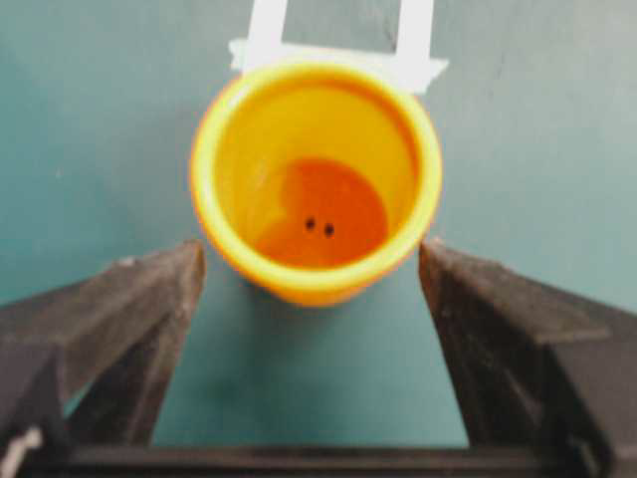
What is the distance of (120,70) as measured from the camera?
21.2cm

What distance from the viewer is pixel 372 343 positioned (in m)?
0.181

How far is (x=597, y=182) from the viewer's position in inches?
7.84

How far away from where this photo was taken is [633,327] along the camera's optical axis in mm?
88

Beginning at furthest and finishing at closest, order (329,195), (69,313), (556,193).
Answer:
(556,193), (329,195), (69,313)

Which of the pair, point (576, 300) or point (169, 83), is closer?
point (576, 300)

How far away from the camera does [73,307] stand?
3.81 inches

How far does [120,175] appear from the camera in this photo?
0.652 feet

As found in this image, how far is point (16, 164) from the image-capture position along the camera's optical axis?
0.199 meters

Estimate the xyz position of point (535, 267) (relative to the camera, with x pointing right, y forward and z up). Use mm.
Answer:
(68, 189, -10)

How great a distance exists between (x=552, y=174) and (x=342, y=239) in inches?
3.09

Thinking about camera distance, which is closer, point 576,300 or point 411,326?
point 576,300

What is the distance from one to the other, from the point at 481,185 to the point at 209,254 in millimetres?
87

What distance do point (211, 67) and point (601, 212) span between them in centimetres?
13.4

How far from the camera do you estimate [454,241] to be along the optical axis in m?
0.192

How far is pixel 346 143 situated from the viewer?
15.0 centimetres

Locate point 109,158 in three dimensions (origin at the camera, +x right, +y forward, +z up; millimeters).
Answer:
(-63, 201, 24)

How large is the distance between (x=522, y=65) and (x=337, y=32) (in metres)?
0.064

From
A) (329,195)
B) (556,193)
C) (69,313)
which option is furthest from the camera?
(556,193)

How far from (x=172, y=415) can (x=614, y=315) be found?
123mm

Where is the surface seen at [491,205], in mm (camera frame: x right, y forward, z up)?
(57, 196, 9)

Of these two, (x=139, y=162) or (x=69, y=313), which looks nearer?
(x=69, y=313)
